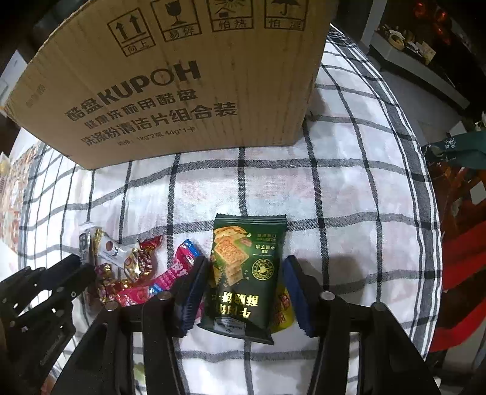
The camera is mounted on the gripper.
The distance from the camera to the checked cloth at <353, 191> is 6 inches.
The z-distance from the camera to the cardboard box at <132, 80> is 3 inches.
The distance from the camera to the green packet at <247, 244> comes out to 5 inches.
